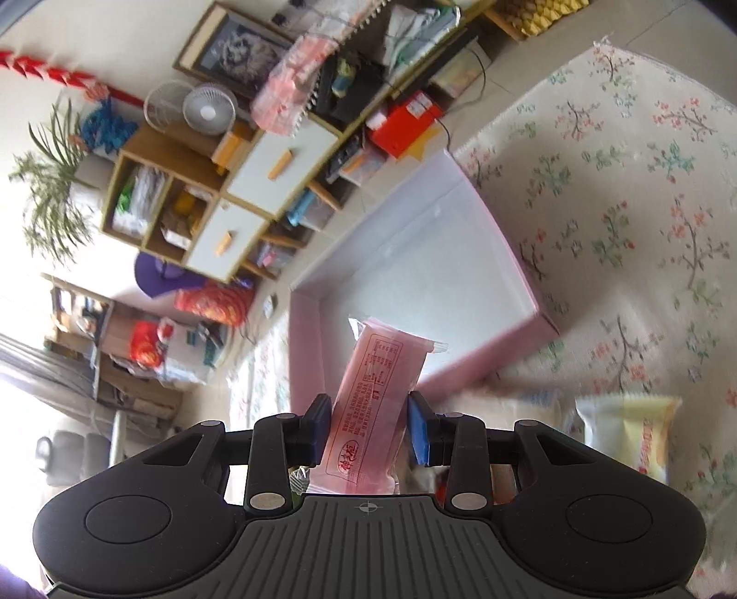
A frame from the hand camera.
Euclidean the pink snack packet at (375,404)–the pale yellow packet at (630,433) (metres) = 0.137
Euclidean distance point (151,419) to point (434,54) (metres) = 2.863
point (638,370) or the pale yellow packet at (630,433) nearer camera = pale yellow packet at (630,433)
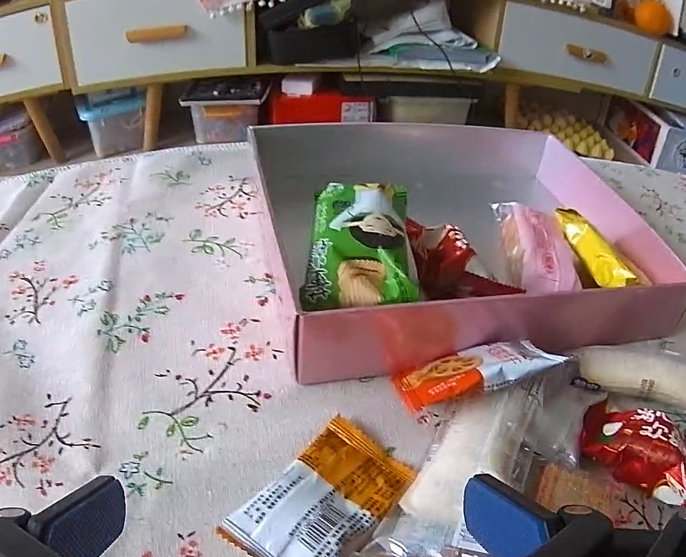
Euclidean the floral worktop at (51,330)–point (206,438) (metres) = 0.117
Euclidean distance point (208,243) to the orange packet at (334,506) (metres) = 0.194
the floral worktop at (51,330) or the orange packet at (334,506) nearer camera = orange packet
